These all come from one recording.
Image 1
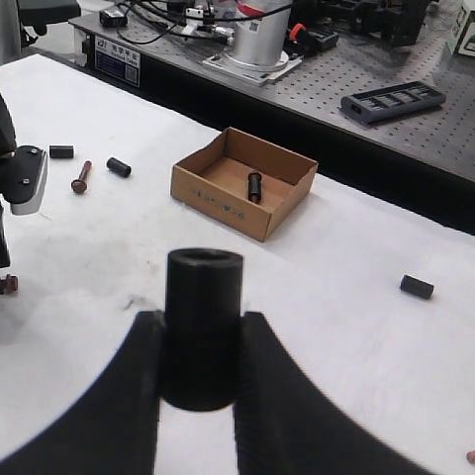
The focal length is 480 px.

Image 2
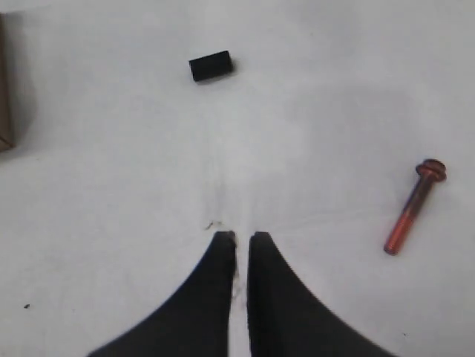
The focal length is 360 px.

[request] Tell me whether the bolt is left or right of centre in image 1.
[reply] left
